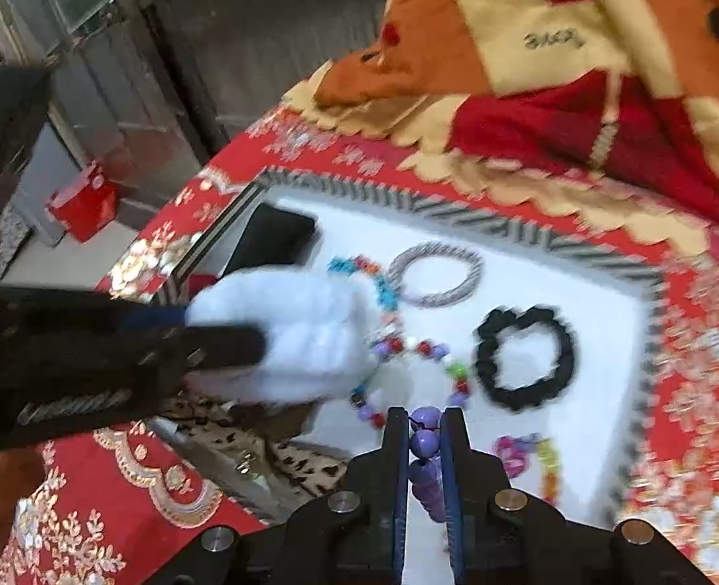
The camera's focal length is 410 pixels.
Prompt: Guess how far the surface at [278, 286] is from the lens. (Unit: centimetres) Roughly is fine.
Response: About 18 cm.

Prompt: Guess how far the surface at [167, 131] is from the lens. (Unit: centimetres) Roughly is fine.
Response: About 117 cm.

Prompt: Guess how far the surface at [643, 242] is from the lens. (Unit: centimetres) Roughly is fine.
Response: About 26 cm.

